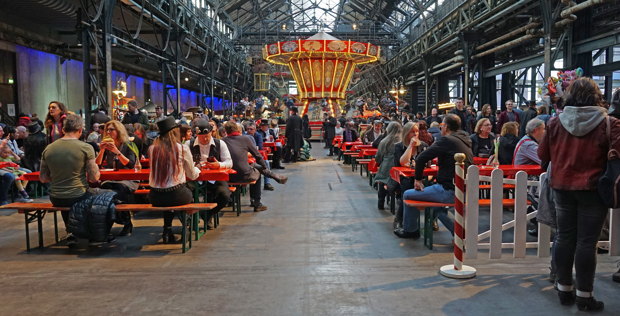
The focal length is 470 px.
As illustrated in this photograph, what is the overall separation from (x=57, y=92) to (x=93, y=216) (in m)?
15.3

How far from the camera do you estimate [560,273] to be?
3.50 meters

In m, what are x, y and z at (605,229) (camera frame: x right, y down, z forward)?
(3.02, 0.74, 4.80)

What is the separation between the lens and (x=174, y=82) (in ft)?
63.2

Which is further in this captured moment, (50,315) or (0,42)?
(0,42)

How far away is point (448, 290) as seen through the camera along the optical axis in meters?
3.81

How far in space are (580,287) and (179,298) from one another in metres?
2.99

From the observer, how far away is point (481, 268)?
435cm

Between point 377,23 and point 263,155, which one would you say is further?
point 377,23

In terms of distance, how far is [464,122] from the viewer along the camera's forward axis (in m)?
12.0

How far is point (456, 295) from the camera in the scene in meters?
3.70

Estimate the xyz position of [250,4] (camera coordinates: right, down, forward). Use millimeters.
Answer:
(-4612, -11974, 36531)

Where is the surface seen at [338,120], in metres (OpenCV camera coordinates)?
(1.21, -1.55, 19.61)

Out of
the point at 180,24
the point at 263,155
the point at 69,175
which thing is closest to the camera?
the point at 69,175

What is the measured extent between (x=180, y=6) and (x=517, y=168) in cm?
1684

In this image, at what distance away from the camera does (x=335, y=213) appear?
703 cm

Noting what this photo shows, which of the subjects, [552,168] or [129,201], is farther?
[129,201]

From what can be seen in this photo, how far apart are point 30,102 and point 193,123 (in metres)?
10.8

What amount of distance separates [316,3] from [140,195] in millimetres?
37091

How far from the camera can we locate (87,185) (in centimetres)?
506

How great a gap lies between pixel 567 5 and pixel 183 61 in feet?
54.8

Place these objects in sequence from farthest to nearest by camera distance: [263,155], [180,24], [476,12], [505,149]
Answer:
[180,24] > [476,12] > [263,155] > [505,149]

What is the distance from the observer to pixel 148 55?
16734 millimetres
